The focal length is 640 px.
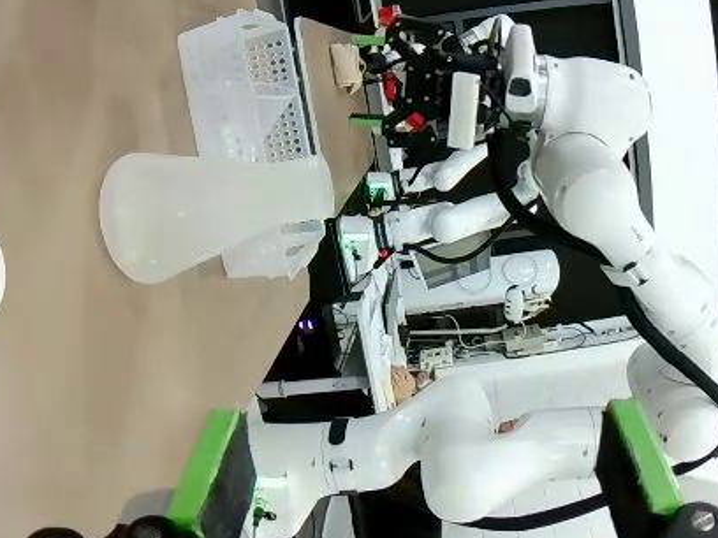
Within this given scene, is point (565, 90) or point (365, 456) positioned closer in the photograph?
point (565, 90)

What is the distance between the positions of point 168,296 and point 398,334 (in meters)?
2.194

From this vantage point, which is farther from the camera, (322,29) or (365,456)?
(322,29)

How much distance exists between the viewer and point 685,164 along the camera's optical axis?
4124 millimetres

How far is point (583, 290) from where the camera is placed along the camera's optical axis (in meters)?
4.860

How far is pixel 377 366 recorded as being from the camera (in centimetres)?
215.0

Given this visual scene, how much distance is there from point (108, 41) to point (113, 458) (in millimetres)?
323

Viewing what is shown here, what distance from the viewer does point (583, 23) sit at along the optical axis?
3.987 m

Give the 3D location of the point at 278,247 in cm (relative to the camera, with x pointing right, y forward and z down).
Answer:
(-8.4, 65.9, -2.2)

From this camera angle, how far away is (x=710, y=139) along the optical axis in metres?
4.032

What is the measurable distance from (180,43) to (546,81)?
38.6cm

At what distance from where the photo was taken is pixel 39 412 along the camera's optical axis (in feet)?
1.136

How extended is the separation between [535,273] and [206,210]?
336.1 cm

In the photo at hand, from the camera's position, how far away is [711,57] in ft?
12.499

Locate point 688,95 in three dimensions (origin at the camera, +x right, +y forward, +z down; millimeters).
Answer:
(2300, 3933, -1217)

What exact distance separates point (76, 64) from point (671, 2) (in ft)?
14.225

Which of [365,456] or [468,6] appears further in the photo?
[468,6]

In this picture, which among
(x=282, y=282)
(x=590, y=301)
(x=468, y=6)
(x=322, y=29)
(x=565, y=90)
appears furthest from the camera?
(x=590, y=301)

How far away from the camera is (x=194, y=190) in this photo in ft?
1.445

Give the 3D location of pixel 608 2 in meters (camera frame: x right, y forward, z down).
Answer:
(1.693, 3.895, -1.849)

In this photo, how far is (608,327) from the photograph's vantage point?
4.846 meters

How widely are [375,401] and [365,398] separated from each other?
0.178m

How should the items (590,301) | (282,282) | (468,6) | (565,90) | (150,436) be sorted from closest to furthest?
(150,436)
(565,90)
(282,282)
(468,6)
(590,301)
